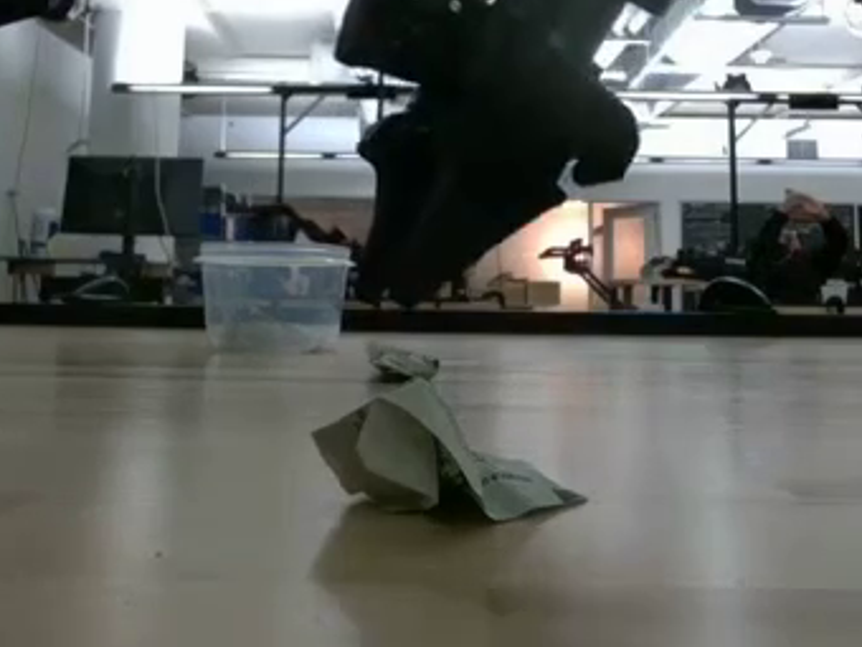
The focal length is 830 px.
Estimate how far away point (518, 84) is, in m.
0.296
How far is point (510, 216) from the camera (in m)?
0.345
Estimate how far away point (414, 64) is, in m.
0.379
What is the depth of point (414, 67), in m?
0.382
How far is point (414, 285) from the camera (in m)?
0.343
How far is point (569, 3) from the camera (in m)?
0.382
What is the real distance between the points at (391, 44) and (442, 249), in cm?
9.1
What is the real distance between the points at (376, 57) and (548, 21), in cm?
8.1
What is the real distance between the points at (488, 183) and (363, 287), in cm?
8.6
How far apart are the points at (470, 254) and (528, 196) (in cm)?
3.4
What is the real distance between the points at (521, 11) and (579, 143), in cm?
10.0
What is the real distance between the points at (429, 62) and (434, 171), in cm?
7.0
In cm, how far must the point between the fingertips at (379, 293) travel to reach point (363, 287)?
2.5
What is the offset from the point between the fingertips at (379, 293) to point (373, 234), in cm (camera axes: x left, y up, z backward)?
0.4, 2.5, -3.0
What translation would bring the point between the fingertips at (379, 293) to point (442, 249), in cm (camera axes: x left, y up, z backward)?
-2.8, 2.0, 2.7
